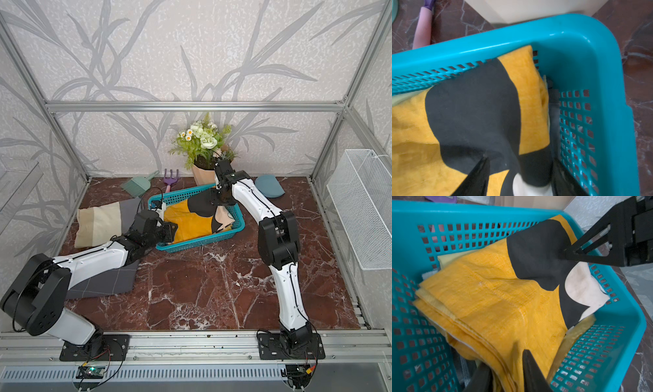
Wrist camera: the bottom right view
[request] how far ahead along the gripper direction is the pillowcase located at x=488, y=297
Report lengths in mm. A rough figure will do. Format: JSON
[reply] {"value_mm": 46}
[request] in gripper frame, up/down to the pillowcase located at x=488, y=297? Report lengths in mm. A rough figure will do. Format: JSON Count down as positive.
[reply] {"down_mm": -28}
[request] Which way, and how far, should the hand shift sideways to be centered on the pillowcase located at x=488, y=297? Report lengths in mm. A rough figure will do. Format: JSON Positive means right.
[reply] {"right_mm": -23}
